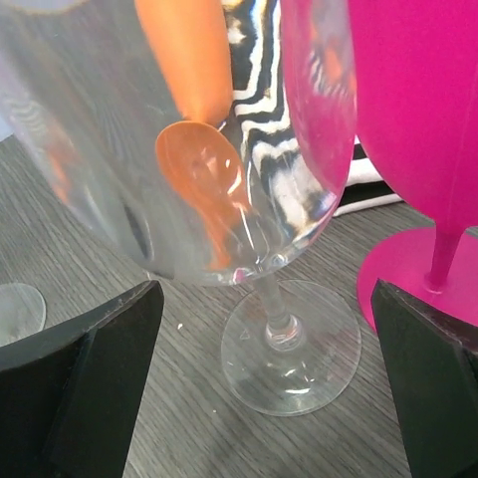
Operator check: the striped cloth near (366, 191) left or right of TCP? Answer: right
would 20 centimeters of forward travel leave the gripper short of the striped cloth
(Y/N) Answer: N
